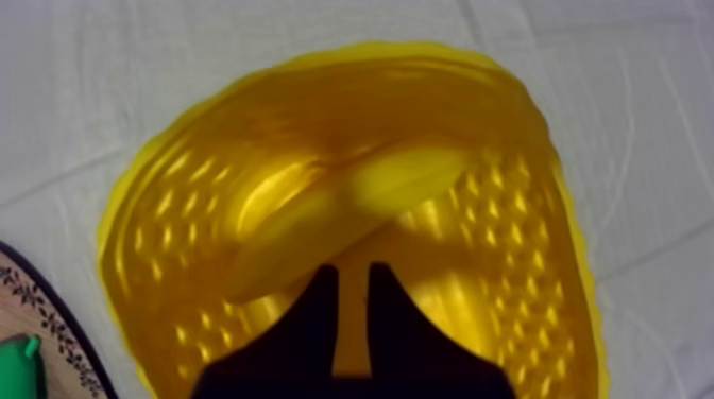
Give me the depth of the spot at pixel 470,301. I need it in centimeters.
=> 24.4 cm
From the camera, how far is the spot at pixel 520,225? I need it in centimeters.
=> 18.8 cm
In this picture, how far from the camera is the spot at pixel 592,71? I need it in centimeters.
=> 25.8 cm
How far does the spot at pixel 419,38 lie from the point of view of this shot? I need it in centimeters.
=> 25.2 cm
